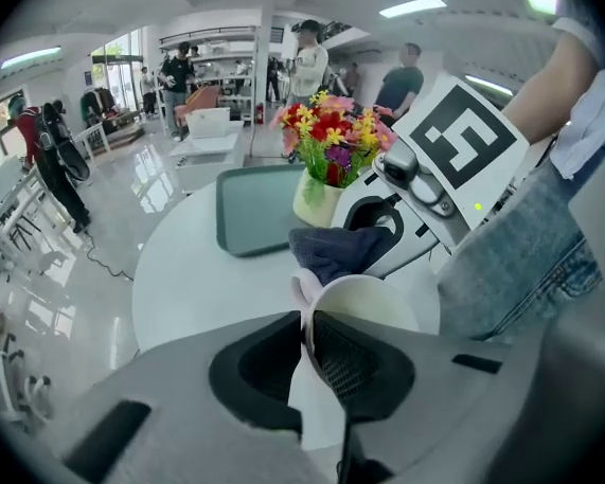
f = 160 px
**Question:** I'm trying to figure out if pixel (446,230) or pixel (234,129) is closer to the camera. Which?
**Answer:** pixel (446,230)

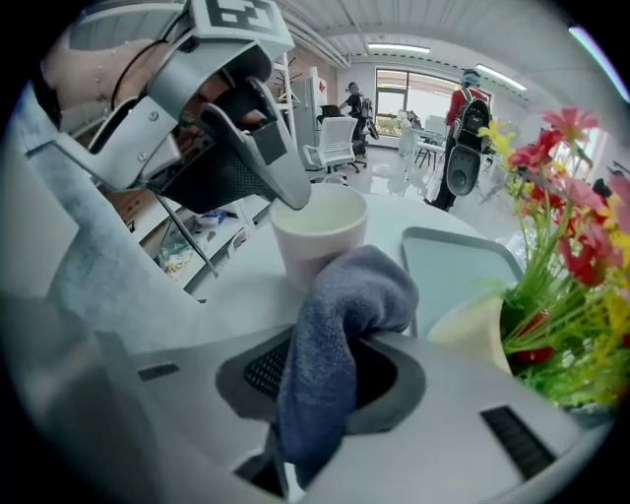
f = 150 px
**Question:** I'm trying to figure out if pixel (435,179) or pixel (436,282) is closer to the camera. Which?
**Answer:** pixel (436,282)

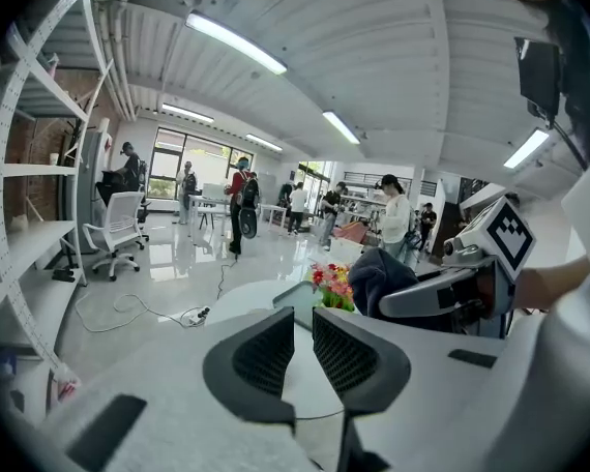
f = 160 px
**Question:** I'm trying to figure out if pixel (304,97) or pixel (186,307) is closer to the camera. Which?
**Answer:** pixel (186,307)

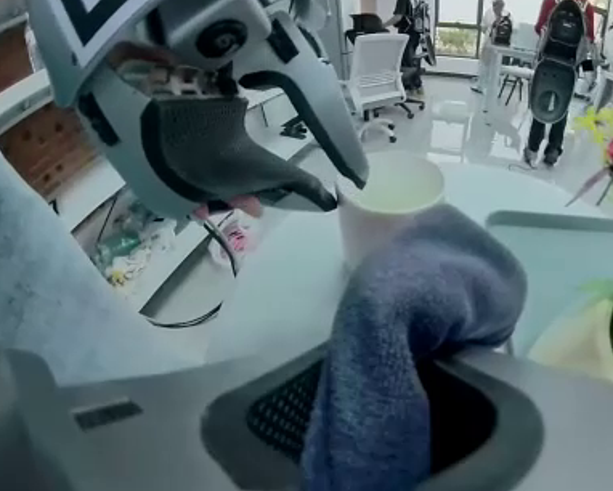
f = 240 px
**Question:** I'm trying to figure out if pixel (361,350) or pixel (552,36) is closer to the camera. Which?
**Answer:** pixel (361,350)

